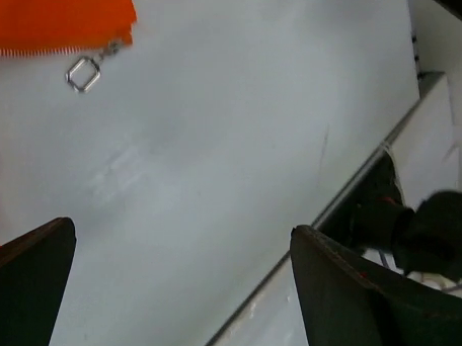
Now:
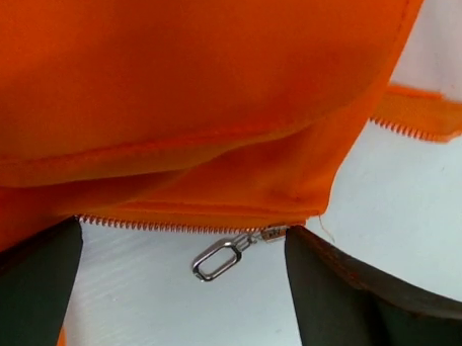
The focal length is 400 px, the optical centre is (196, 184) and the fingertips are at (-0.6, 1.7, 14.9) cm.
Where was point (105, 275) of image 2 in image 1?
out of view
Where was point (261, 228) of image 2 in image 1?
[104, 40]
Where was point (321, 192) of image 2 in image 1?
[129, 5]
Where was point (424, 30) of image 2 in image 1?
out of view
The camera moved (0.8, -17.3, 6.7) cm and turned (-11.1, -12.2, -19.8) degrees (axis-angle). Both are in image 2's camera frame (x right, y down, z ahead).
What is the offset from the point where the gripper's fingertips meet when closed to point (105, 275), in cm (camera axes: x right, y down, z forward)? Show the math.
Same point in image 1: out of view, so can't triangulate
Depth by eye ≈ 17.0 cm
Right of the camera = (x − centre x) × depth ÷ focal length = (105 − 196) × 17.0 ÷ 400 = -3.9 cm
Down from the camera = (y − centre y) × depth ÷ focal length = (275 − 184) × 17.0 ÷ 400 = 3.9 cm
From the fingertips = (right, down, depth) − fingertips = (-3.9, 3.9, 17.0) − (-0.6, 1.7, 14.9) = (-3.3, 2.2, 2.1) cm
Is that point where the fingertips would close? no
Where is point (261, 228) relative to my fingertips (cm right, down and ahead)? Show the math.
Same point in image 1: (104, 40)
Lens distortion: small
Without the rotation = (104, 40) rotated by (11.1, 12.2, 19.8) degrees = (257, -62)
Disparity in y = -62 − 228 = -290 px
Pixels from centre = -62 − 184 = -246 px
Depth = (focal length × move down − pixels from centre × move ahead) ÷ disparity = (400 × (-17.3) − (-246) × 6.7) ÷ (-290) = (-6920 − (-1648.2)) ÷ (-290) = -5271.8 ÷ (-290) = 18.2 cm
Right of the camera = (x − centre x) × depth ÷ focal length = (261 − 196) × 18.2 ÷ 400 = 3.0 cm
Down from the camera = (y − centre y) × depth ÷ focal length = (228 − 184) × 18.2 ÷ 400 = 2.0 cm
From the fingertips = (right, down, depth) − fingertips = (3.0, 2.0, 18.2) − (-0.6, 1.7, 14.9) = (3.6, 0.3, 3.3) cm
Is that point where the fingertips would close? no
